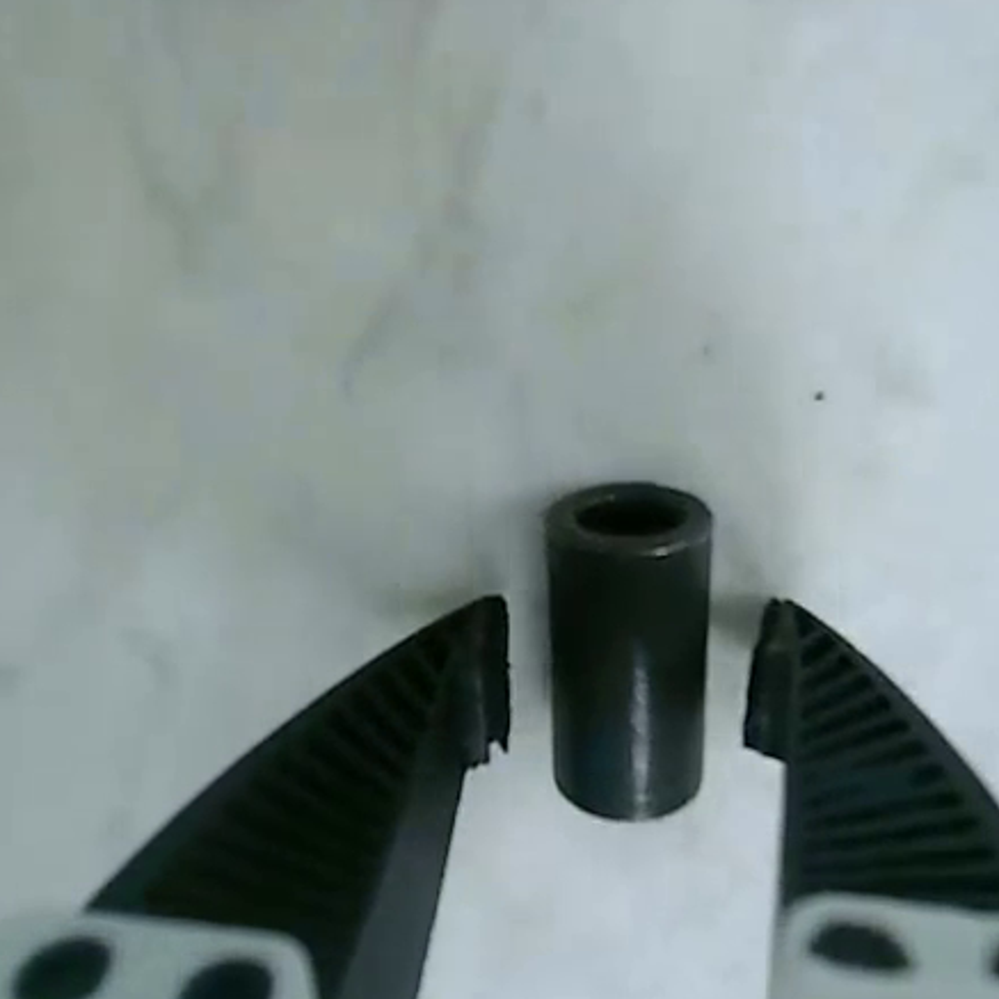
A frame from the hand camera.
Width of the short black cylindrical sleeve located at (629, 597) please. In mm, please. 17 millimeters
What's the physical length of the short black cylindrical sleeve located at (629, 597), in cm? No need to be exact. 4 centimeters
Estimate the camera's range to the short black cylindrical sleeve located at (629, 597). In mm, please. 108 millimeters
